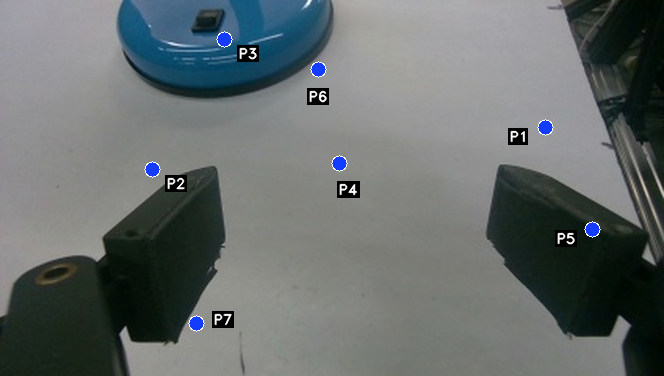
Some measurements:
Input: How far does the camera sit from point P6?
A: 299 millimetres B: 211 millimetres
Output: B
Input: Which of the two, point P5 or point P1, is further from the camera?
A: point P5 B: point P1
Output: B
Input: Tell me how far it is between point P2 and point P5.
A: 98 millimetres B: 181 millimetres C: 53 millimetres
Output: B
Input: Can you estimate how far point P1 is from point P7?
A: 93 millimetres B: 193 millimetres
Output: B
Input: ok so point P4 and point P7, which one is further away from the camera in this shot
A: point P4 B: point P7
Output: A
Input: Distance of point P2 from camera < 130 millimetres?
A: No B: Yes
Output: A
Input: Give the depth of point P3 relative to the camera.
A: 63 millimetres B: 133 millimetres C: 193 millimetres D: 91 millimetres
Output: C
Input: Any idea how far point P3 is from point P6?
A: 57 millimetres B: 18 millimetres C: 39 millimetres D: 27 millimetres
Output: A
